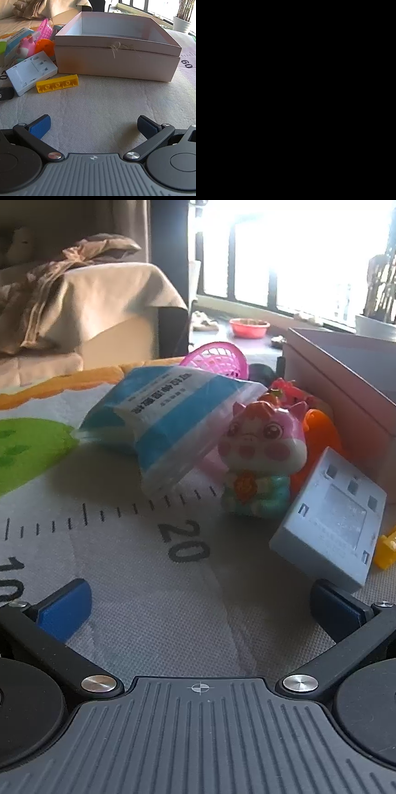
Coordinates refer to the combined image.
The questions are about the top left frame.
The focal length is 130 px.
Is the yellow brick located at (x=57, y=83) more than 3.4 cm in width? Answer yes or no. No
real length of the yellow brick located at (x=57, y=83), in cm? Around 6.4 cm
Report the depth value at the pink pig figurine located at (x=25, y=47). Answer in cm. Around 20.3 cm
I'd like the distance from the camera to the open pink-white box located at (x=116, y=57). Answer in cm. Around 19.0 cm
